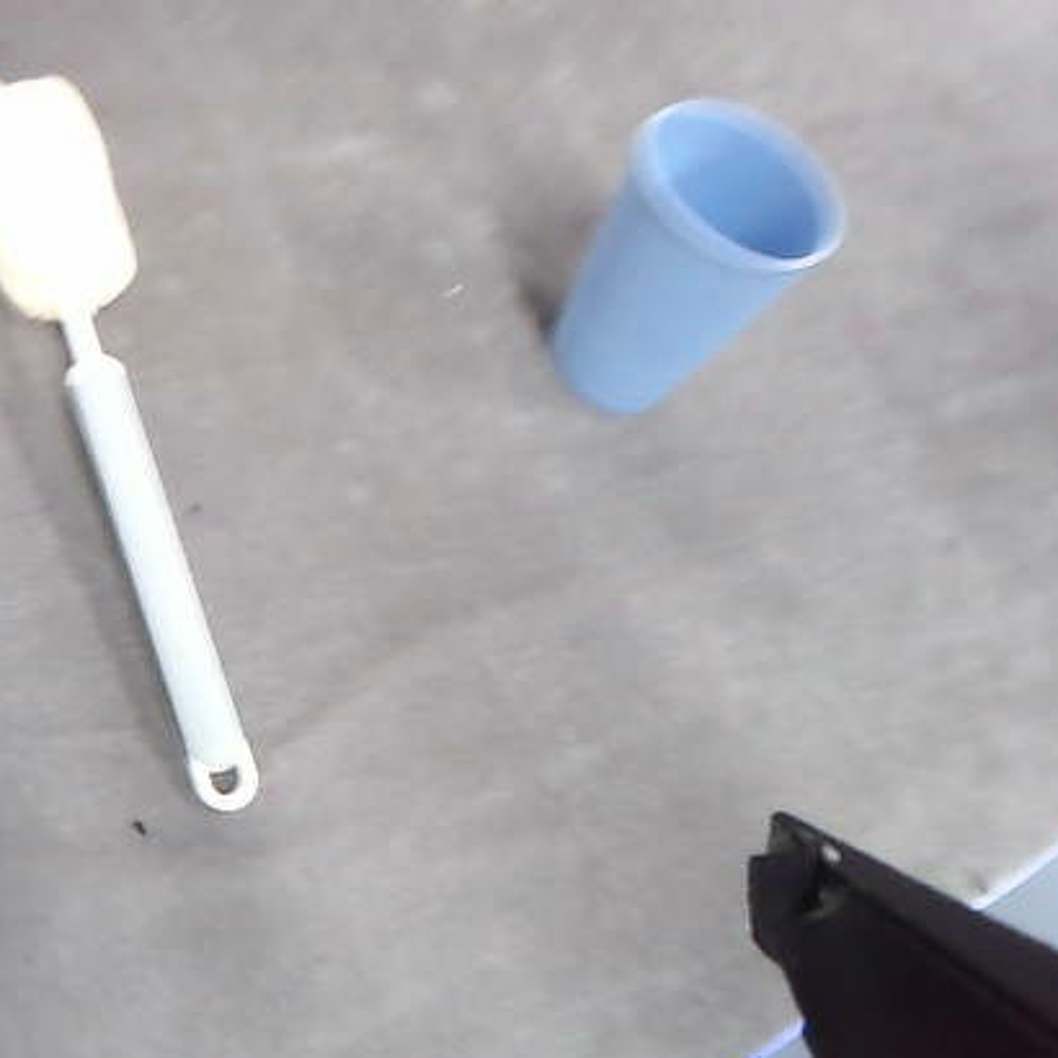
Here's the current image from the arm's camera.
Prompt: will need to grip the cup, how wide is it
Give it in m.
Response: I'd say 0.069 metres.

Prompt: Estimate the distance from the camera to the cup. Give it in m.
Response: 0.436 metres from the camera.

